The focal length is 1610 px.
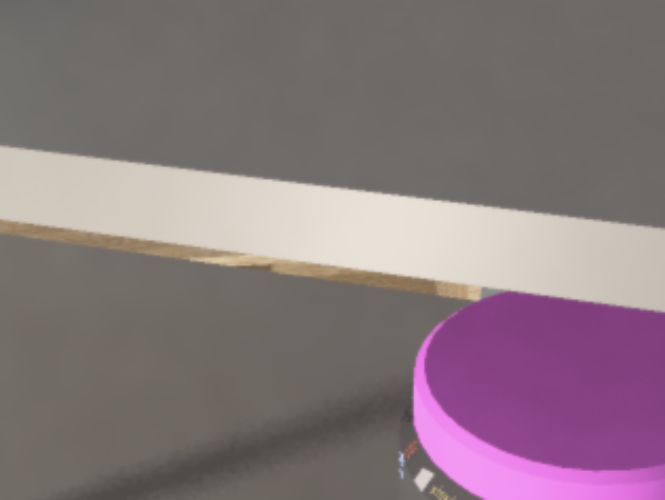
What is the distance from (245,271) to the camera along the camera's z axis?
0.660 m

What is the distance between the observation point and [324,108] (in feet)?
0.995

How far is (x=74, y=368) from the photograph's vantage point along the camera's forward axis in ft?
1.979

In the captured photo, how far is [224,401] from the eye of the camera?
58.5 centimetres
